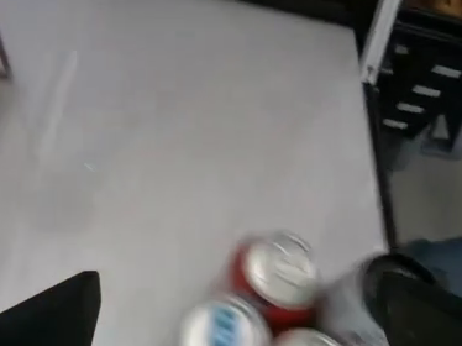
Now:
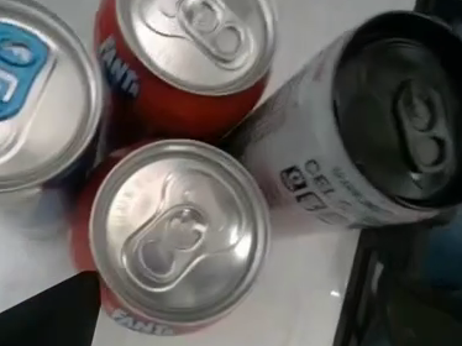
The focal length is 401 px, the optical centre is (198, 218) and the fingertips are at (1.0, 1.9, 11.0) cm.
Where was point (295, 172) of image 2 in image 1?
[355, 334]
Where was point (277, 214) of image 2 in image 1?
out of view
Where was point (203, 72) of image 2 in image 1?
[290, 294]
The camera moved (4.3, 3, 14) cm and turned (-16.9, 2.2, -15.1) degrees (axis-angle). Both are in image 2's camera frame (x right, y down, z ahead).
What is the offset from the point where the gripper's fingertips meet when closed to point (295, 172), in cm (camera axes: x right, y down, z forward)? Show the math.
Match in image 1: (355, 334)
Lens distortion: small
With the camera's turn undone = (355, 334) rotated by (16.9, -2.2, 15.1) degrees = (312, 245)
Parallax in y = 245 − 172 = 73 px
Pixels from centre = 245 − 218 = 27 px
Depth = (focal length × move down − pixels from centre × move ahead) ÷ parallax = (401 × 3 − 27 × 14) ÷ 73 = (1203 − 378) ÷ 73 = 825 ÷ 73 = 11.3 cm
Right of the camera = (x − centre x) × depth ÷ focal length = (295 − 198) × 11.3 ÷ 401 = 2.7 cm
Down from the camera = (y − centre y) × depth ÷ focal length = (172 − 218) × 11.3 ÷ 401 = -1.3 cm
From the fingertips = (right, down, depth) − fingertips = (2.7, -1.3, 11.3) − (1.0, 1.9, 11.0) = (1.7, -3.2, 0.3) cm
Between the fingers? no
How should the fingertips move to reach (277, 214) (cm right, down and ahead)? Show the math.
Match in image 1: out of view, so can't triangulate
Depth ≈ 13.7 cm
Right of the camera = (x − centre x) × depth ÷ focal length = (277 − 198) × 13.7 ÷ 401 = 2.7 cm
Down from the camera = (y − centre y) × depth ÷ focal length = (214 − 218) × 13.7 ÷ 401 = -0.1 cm
From the fingertips = (right, down, depth) − fingertips = (2.7, -0.1, 13.7) − (1.0, 1.9, 11.0) = (1.7, -2.0, 2.7) cm
Between the fingers? no
